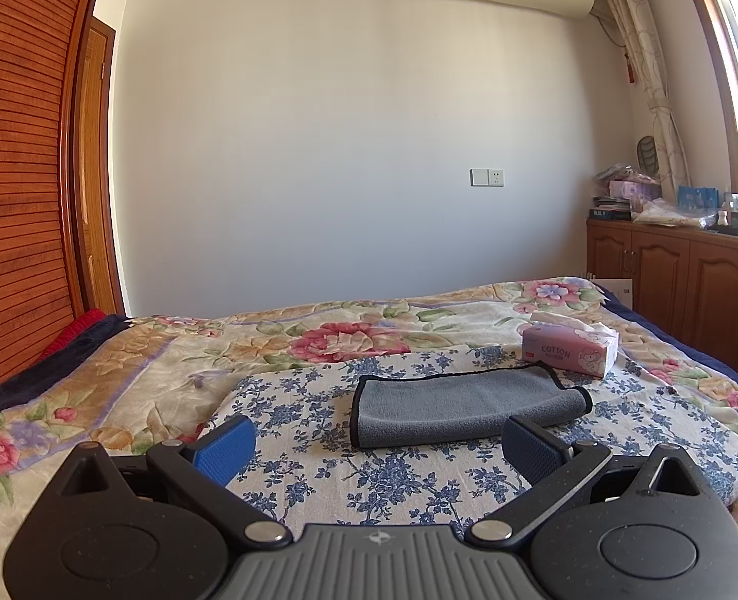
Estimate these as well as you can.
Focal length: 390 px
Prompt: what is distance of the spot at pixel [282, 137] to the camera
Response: 1.7 m

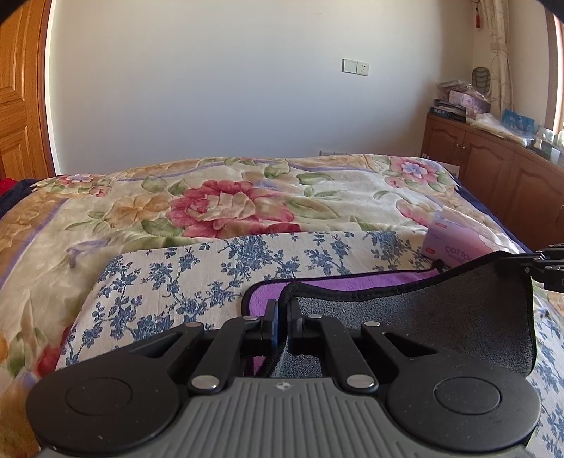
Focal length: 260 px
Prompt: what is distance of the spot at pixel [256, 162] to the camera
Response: 0.7 m

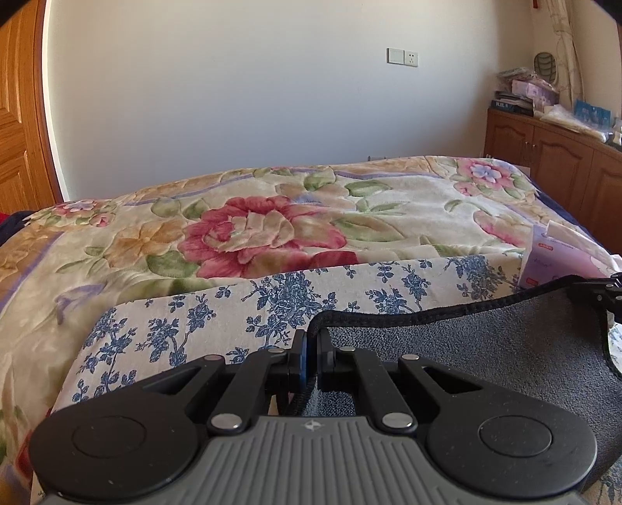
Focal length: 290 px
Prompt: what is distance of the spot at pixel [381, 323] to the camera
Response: 0.2 m

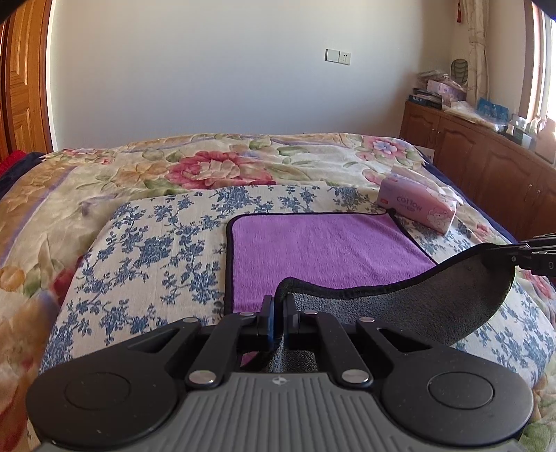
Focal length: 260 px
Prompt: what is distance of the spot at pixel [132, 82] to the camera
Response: 1.2 m

